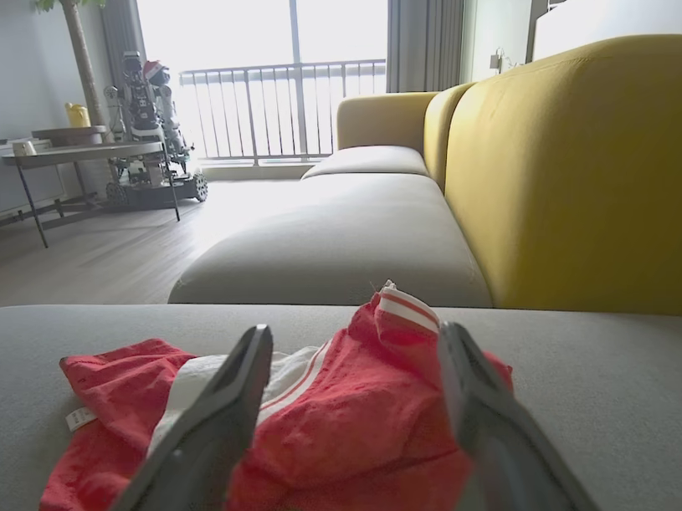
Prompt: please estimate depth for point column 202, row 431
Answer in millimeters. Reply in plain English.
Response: It's roughly 72 millimeters from the lens.

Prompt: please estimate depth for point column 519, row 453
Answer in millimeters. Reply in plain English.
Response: It's roughly 66 millimeters from the lens.

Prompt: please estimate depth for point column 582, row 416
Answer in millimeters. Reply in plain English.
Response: It's roughly 303 millimeters from the lens.

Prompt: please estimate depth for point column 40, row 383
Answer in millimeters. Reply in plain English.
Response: It's roughly 373 millimeters from the lens.

